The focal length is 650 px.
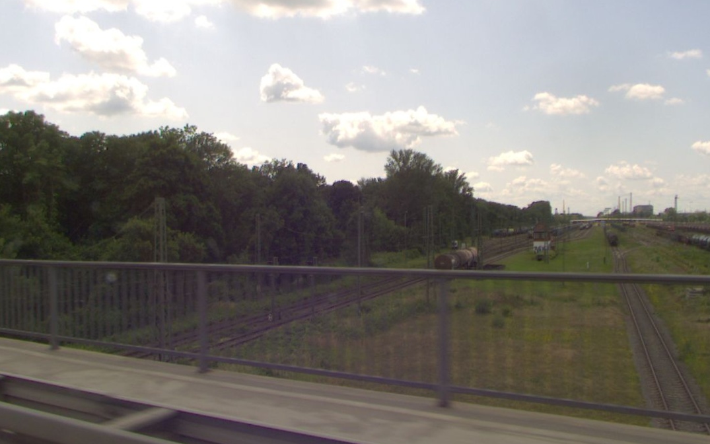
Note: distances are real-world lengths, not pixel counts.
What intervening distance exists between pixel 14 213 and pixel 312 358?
165ft

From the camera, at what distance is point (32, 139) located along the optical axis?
76670 mm

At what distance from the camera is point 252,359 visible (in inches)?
1688

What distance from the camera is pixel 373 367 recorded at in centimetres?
4412

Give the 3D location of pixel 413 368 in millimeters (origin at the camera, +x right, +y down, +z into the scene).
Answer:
(3883, 9439, 43667)

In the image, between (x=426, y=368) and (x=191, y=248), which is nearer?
(x=426, y=368)

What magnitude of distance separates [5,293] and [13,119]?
78.9 meters

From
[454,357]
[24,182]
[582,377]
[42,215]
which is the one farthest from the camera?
[24,182]

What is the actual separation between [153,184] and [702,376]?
2377 inches

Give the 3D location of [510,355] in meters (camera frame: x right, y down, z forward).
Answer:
(11.13, 9.31, 47.53)

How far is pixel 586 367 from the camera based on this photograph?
144 ft

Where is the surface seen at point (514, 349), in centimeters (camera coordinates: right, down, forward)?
(1193, 928, 4973)

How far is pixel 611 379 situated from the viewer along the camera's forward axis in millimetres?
40624

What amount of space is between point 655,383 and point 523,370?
7.84 metres

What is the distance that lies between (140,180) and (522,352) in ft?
165

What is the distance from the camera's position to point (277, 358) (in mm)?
41405

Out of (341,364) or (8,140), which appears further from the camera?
(8,140)

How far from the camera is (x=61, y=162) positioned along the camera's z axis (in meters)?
75.9

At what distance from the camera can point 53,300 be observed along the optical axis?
721 cm

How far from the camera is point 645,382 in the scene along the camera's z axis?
41393 millimetres

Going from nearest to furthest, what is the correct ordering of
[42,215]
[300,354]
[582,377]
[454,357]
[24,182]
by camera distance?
[582,377] → [300,354] → [454,357] → [42,215] → [24,182]

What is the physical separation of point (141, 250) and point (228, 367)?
29.8m
